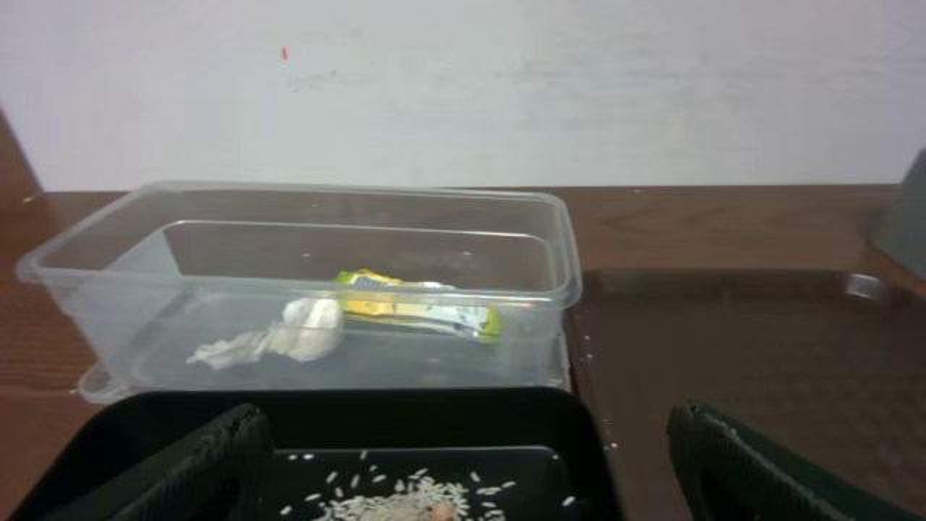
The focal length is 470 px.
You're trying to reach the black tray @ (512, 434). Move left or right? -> Right.
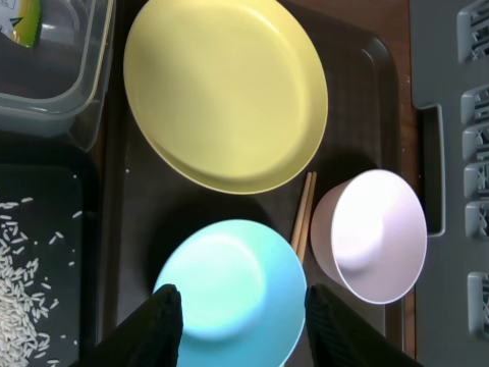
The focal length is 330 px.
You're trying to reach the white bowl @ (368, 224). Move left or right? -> Right.
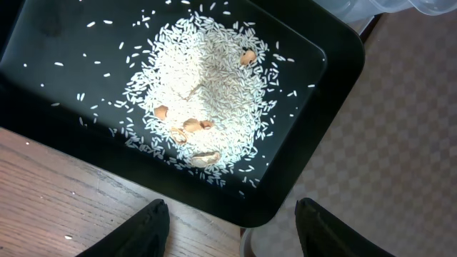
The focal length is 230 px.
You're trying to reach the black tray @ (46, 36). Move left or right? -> Left.
